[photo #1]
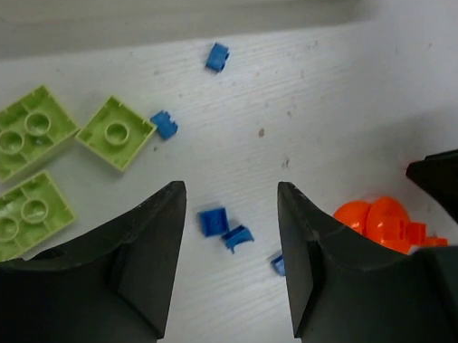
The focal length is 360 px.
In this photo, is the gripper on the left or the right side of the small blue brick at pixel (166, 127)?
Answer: right
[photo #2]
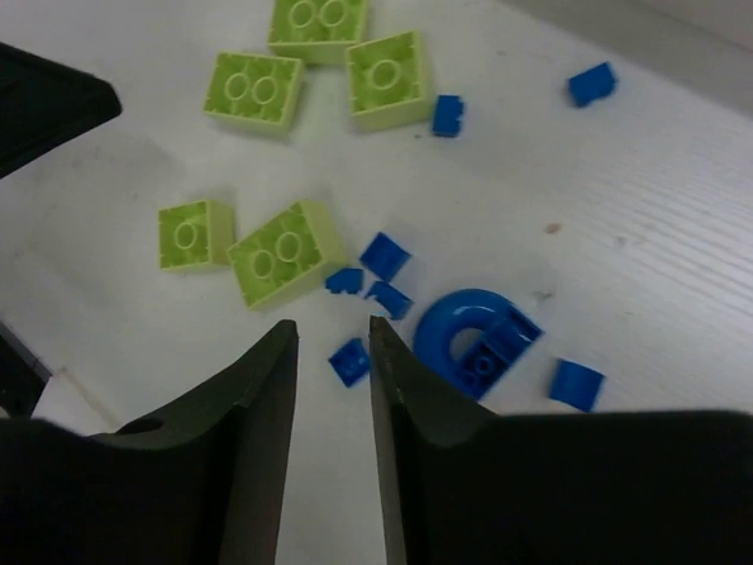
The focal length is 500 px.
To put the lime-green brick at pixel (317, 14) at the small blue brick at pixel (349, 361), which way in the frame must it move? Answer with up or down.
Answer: down
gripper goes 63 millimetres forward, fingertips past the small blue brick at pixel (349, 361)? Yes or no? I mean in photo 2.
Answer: yes
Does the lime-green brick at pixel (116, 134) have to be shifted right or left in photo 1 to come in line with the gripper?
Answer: right
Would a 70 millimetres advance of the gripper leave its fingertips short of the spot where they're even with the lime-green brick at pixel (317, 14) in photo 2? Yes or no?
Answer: yes
